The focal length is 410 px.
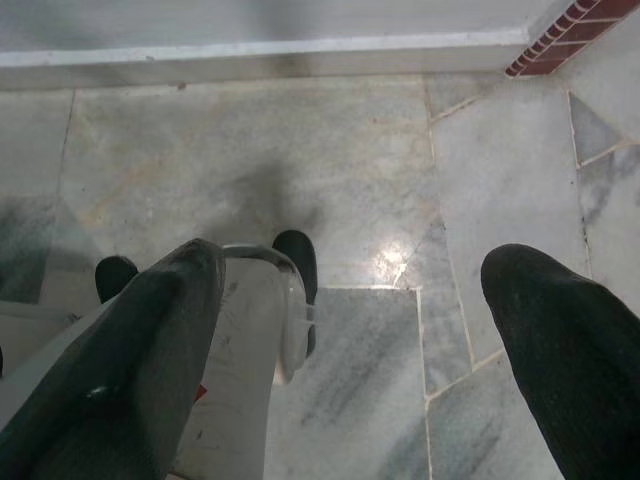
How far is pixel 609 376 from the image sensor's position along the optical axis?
0.198 feet

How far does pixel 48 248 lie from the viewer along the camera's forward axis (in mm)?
649

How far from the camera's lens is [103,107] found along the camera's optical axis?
0.638 meters

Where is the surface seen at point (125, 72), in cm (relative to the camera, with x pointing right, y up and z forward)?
(-28.7, 24.3, 58.8)

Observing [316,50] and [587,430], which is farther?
[316,50]

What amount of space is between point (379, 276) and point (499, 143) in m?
0.271

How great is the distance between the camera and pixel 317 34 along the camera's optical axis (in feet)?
1.692

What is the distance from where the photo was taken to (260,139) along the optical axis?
628mm

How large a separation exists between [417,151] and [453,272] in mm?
192

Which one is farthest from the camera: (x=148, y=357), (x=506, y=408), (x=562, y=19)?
(x=506, y=408)

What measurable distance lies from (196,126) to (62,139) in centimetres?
21.9

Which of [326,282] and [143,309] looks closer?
[143,309]

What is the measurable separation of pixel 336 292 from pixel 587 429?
1.845 ft

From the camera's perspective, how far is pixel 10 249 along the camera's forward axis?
65.2cm

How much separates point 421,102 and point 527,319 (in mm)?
589

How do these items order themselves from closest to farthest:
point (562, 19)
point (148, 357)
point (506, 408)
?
1. point (148, 357)
2. point (562, 19)
3. point (506, 408)

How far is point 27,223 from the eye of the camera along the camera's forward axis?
649 mm

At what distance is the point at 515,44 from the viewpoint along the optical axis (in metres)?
0.526

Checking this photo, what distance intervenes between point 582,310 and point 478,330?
59.4cm

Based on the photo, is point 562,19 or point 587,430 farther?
point 562,19

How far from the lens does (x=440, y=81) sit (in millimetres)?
612

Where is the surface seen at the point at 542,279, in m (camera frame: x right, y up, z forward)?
(0.043, -0.008, 0.079)

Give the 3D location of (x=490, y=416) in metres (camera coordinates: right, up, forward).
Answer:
(0.257, -0.271, 0.615)
